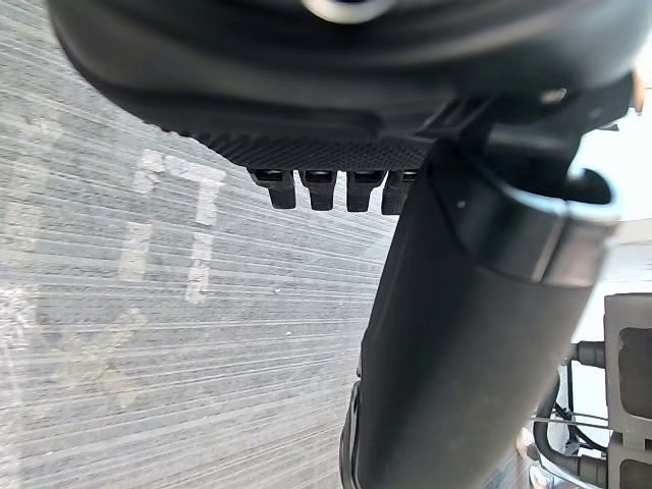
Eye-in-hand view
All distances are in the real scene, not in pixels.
The vector from the spot at x=91, y=18 to the spot at x=476, y=385 has a length of 7.5 cm.
By my estimate, the spot at x=476, y=385 is 4.7 cm from the camera.
Out of the spot at x=91, y=18 and the spot at x=21, y=286, the one further from the camera is the spot at x=21, y=286.
